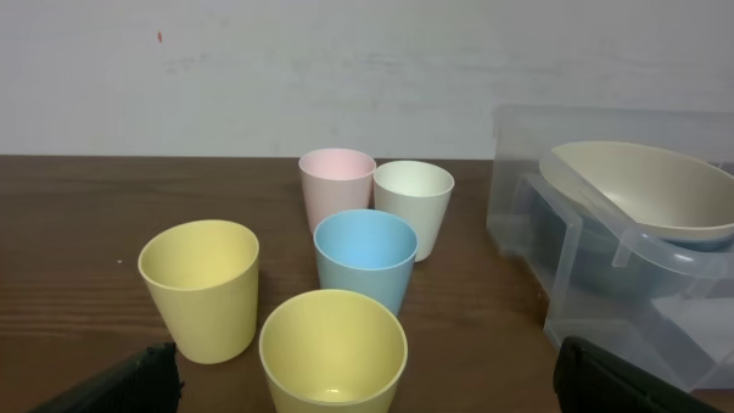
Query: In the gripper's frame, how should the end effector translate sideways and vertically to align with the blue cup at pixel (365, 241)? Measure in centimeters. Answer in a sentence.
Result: The alignment correction needed for the blue cup at pixel (365, 241) in the tool frame is 0.5 centimeters right and 8.5 centimeters down.
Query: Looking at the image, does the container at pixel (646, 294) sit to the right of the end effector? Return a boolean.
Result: True
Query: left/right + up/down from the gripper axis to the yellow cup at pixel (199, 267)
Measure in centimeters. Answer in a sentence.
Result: To line the gripper up with the yellow cup at pixel (199, 267) in its own frame, it should move 12.0 centimeters left and 8.9 centimeters down.
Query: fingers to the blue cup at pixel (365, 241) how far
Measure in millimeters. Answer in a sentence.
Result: The distance separating the blue cup at pixel (365, 241) from the fingertips is 228 millimeters.
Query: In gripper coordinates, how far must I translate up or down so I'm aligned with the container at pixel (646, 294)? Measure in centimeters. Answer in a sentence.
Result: For the arm to point straight at the container at pixel (646, 294), its up/down shift in gripper coordinates is 7.4 centimeters down.
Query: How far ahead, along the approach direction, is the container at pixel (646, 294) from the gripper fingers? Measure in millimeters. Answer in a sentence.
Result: The container at pixel (646, 294) lies ahead of the gripper tips, along the gripper axis, by 125 millimeters.
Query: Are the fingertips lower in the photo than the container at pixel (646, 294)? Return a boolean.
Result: True.
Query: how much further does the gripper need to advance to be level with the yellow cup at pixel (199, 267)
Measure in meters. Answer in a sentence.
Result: The gripper's remaining advance to be level with the yellow cup at pixel (199, 267) is 0.177 meters.
